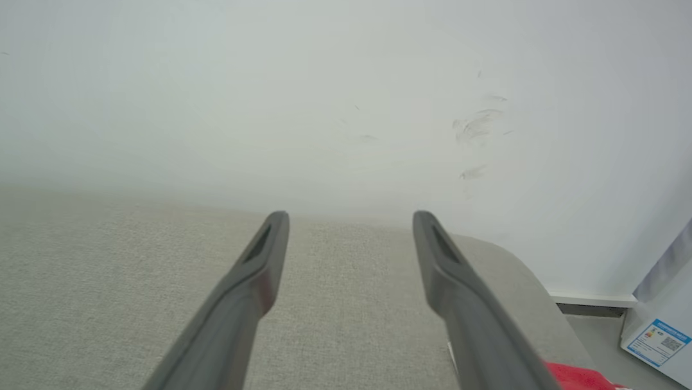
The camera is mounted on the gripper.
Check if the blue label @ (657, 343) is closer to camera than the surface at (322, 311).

no

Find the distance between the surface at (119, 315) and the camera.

274mm

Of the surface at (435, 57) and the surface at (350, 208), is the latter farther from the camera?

yes

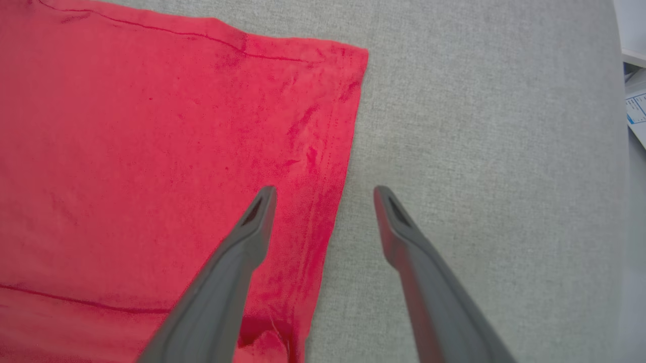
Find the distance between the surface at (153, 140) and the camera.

163mm

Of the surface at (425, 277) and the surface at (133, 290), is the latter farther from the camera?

yes

